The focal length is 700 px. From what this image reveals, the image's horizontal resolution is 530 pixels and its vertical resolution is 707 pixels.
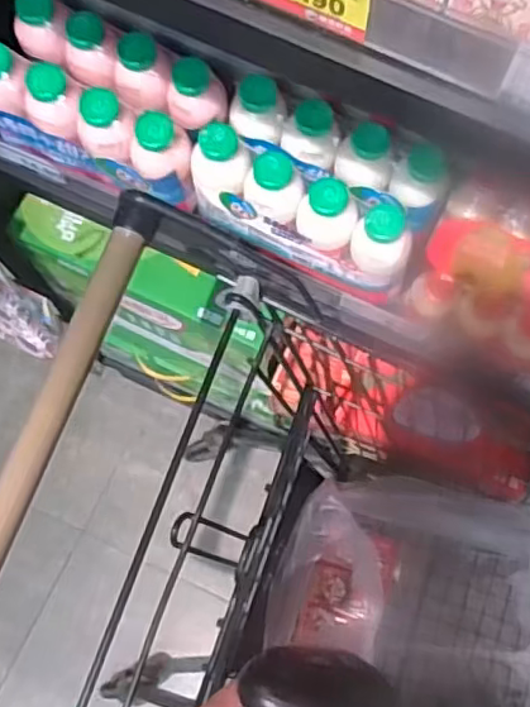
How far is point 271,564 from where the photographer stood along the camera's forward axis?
0.696m

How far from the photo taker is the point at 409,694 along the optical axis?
0.850 meters

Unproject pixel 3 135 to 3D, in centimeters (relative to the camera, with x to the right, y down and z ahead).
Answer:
(-25.1, -20.9, 72.2)

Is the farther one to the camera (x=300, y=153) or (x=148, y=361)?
(x=148, y=361)

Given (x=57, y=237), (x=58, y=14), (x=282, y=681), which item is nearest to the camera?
(x=282, y=681)

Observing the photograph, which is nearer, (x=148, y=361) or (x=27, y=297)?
(x=27, y=297)

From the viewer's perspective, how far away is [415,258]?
66.8 centimetres

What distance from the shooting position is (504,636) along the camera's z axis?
85.4 centimetres

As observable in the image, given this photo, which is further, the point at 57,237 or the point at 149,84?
the point at 57,237

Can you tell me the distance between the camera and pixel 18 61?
0.646 metres

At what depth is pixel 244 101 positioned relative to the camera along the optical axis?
2.083 feet

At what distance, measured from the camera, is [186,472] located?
1.337 metres

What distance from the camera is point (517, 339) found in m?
0.618

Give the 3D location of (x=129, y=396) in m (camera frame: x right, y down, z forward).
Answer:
(-0.259, 0.085, 1.380)

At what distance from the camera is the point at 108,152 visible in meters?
0.648

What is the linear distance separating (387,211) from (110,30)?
297mm

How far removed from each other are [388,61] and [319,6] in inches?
1.70

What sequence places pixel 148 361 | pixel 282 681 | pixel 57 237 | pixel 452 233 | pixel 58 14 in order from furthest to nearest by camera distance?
pixel 148 361 > pixel 57 237 > pixel 58 14 > pixel 452 233 > pixel 282 681

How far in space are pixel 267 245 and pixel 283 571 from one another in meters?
0.314

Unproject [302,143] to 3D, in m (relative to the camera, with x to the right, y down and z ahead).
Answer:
(0.035, -0.186, 0.643)

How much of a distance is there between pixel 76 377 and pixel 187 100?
0.292m

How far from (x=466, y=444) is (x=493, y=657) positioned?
0.271 meters

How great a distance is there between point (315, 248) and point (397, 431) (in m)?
0.356
